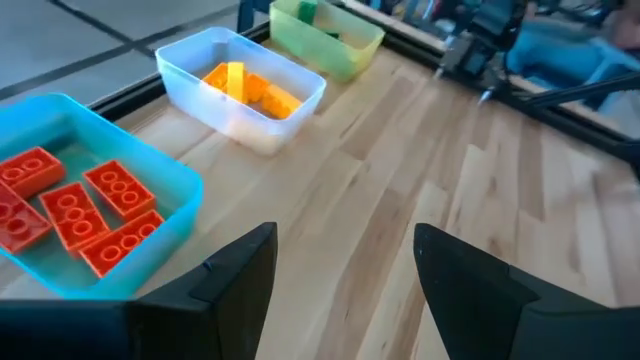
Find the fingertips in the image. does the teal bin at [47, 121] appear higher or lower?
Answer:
Higher
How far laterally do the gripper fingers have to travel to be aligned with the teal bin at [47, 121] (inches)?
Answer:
10.8 inches left
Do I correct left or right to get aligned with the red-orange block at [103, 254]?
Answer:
Left
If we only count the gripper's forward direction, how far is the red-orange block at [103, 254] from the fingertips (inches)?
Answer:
4.8 inches
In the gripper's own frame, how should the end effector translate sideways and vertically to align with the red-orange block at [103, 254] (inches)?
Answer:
7.2 inches left, 3.3 inches down
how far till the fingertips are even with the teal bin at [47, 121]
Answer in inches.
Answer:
8.4 inches
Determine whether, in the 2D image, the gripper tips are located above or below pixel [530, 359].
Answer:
Above
